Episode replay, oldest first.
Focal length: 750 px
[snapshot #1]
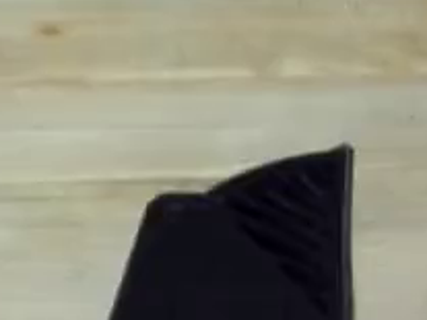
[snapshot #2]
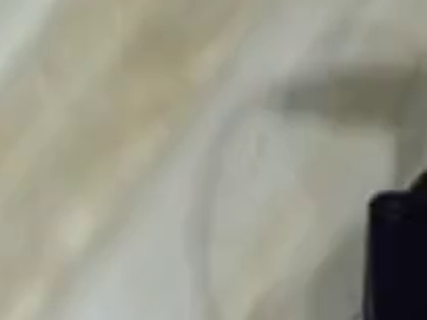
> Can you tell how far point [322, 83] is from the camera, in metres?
Estimated at 0.373 m.
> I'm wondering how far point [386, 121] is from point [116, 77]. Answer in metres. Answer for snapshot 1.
It comes to 0.223 m.
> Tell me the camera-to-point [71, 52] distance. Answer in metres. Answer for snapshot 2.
About 0.417 m from the camera.
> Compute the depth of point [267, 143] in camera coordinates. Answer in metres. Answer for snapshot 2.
0.382 m or so.
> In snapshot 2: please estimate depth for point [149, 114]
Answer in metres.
About 0.402 m from the camera.
